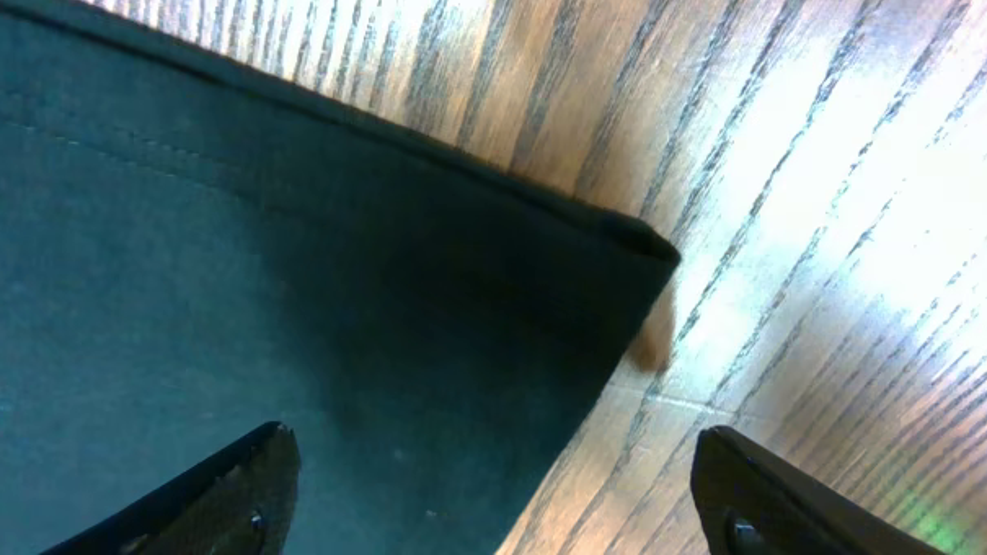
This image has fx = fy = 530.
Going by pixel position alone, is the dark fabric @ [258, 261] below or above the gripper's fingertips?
above

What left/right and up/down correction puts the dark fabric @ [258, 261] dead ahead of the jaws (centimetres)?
left by 4.7 cm; up by 2.7 cm

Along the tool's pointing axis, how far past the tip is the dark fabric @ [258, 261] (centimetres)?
approx. 2.3 cm

